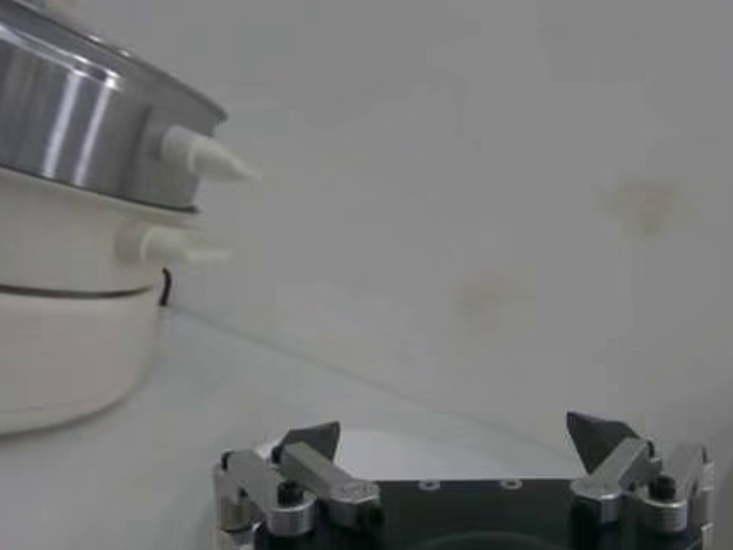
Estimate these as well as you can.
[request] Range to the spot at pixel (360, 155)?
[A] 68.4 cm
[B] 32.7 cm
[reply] [A]
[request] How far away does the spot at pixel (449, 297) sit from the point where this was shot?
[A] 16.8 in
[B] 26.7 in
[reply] [B]
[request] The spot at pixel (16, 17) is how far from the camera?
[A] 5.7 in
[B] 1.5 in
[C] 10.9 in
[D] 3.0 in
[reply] [C]
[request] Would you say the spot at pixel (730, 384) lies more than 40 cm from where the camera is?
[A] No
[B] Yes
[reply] [B]
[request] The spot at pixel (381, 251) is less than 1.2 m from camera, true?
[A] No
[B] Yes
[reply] [B]
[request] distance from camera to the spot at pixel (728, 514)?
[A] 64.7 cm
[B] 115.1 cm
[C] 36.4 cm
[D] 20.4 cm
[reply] [A]
